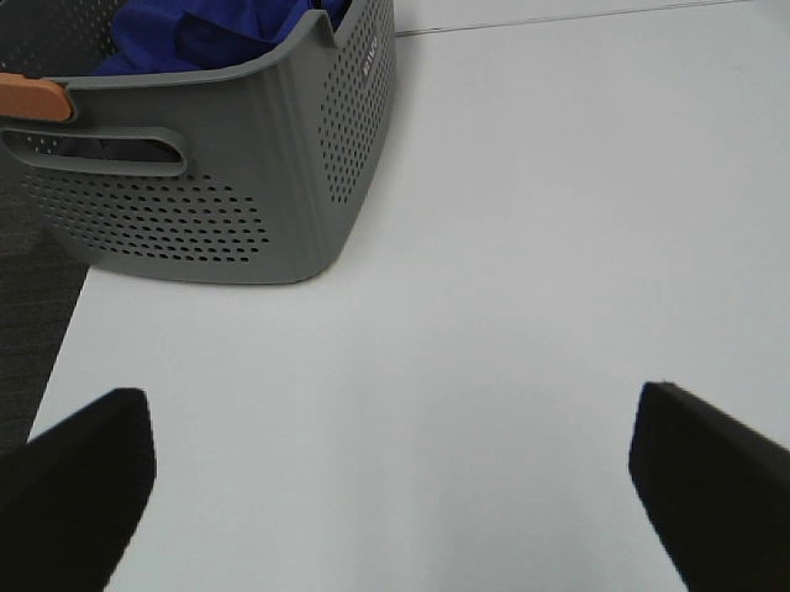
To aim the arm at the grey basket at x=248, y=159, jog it 0.08 m left and 0.01 m up.
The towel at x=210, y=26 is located 0.45 m from the end effector's fingertips.
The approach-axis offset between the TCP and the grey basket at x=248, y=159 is 0.26 m.
